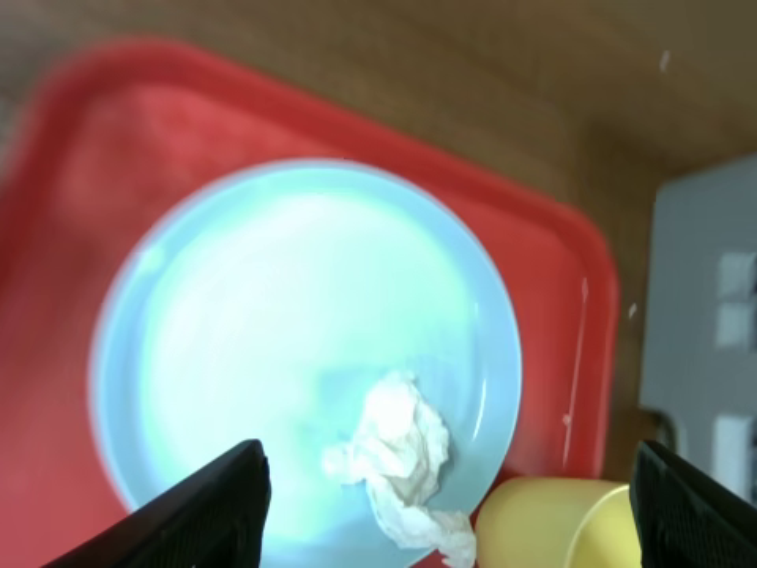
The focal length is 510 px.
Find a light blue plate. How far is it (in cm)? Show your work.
Position in the image: (308, 281)
Opposite edges: (92, 363), (521, 363)
Apparent size = 521 - 92 = 429 px
True size ≈ 18.4 cm
Distance = focal length * true size / apparent size = 510 * 18.4 / 429 = 21.9 cm
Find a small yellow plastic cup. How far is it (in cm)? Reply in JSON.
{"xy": [554, 523], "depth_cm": 20.4}
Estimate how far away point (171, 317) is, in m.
0.213
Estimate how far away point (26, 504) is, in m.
0.184
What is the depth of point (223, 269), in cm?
22.5
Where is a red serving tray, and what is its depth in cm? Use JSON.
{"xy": [150, 119], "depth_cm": 22.4}
